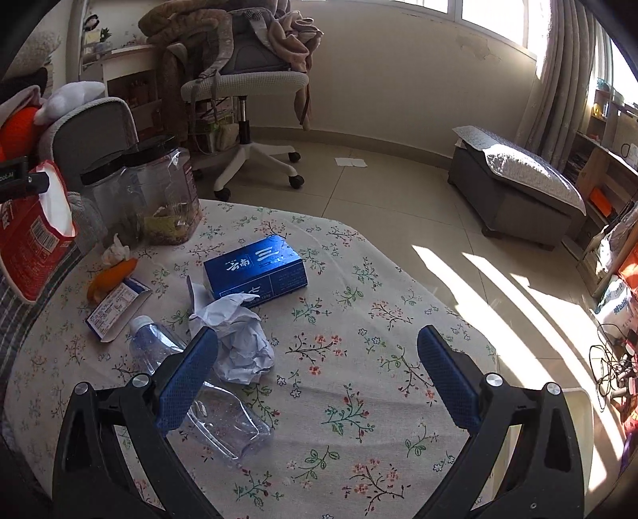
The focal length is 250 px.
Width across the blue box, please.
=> About 6.8 centimeters.
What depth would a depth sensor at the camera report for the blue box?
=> About 25.8 centimeters.
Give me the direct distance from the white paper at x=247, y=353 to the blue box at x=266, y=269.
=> About 9.3 centimeters.
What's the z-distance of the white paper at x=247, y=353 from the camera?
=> About 20.2 centimeters.
